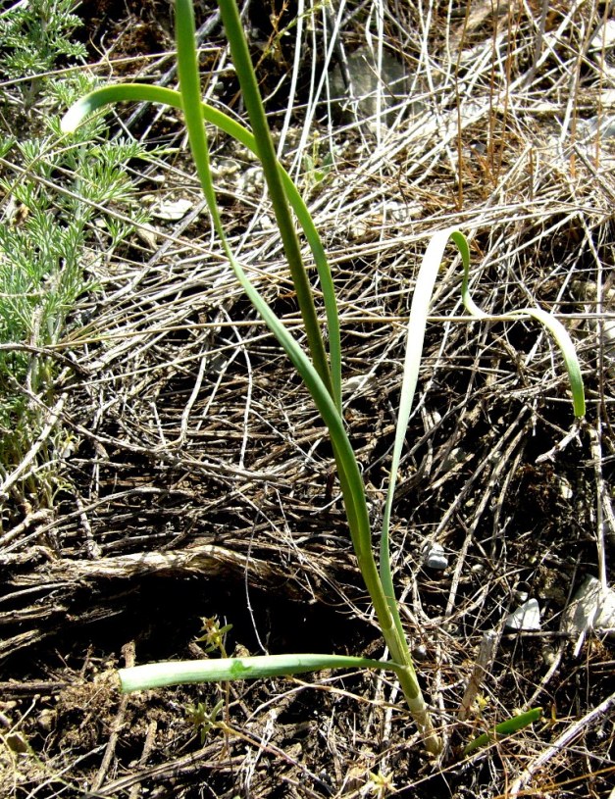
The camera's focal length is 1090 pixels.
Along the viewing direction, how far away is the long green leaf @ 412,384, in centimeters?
48.9
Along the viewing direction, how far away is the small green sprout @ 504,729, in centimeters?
50.1
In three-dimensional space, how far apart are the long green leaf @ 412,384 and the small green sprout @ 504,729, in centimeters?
16.4
